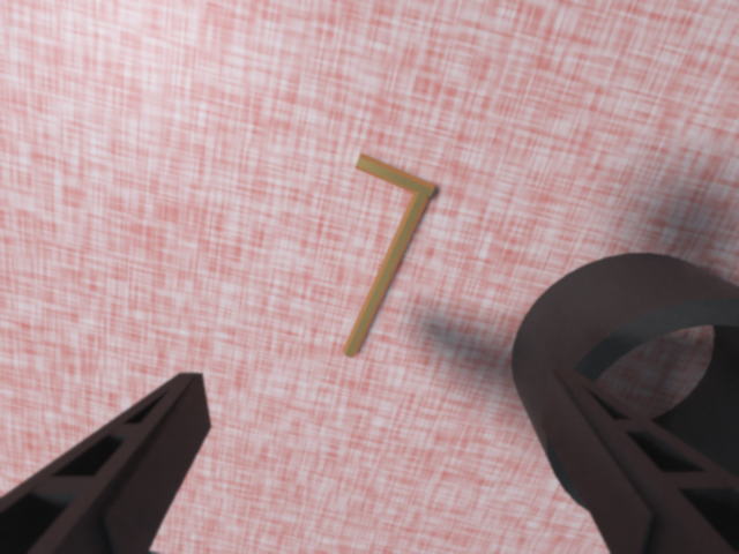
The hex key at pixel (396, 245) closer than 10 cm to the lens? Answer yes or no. no
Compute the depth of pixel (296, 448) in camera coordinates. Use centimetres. about 21.8 cm
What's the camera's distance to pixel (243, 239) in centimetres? about 18.3 cm
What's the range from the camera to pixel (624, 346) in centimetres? about 13.8 cm
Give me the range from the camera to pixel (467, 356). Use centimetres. about 19.6 cm
